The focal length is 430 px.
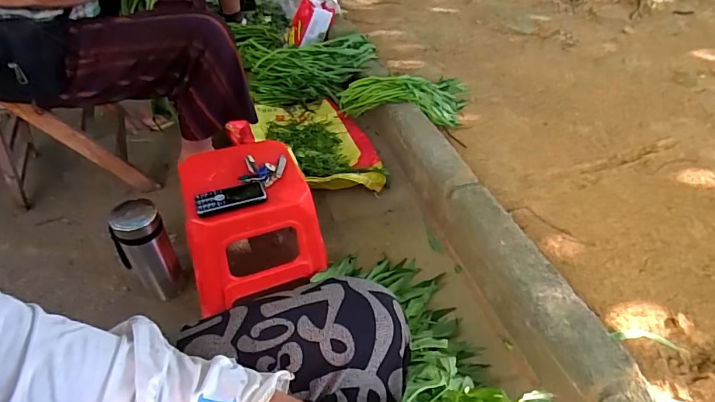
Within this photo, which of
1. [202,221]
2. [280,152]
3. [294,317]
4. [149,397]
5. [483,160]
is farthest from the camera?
[483,160]

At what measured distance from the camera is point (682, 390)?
71.9 centimetres

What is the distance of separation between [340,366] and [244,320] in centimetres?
9.6

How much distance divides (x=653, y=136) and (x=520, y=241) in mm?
740

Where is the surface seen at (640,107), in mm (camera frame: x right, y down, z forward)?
(922, -304, 1407)

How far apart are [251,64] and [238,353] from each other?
123.0 cm

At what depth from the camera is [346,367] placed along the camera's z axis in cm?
36.9

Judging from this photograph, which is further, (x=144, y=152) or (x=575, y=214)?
(x=144, y=152)

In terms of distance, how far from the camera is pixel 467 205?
99.0cm

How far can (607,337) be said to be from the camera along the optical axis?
72.4cm

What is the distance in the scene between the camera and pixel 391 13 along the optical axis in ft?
6.581

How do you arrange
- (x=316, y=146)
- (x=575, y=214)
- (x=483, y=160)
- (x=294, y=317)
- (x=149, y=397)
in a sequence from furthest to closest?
(x=316, y=146) → (x=483, y=160) → (x=575, y=214) → (x=294, y=317) → (x=149, y=397)

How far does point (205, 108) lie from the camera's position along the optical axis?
3.216 feet

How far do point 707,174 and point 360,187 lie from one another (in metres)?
0.924

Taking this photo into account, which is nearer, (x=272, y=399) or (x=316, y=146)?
(x=272, y=399)

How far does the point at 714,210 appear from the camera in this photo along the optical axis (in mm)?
1047

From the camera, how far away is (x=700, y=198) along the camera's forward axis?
1079 millimetres

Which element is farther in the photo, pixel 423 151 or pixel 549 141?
pixel 549 141

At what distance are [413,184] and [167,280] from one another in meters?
0.656

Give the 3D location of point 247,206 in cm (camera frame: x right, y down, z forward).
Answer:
(-20.0, 1.0, 78.3)

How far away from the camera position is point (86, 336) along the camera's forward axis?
0.319 m

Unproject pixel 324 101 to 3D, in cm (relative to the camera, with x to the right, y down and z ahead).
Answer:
(-11.2, -33.5, 146.2)

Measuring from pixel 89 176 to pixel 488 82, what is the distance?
4.304ft
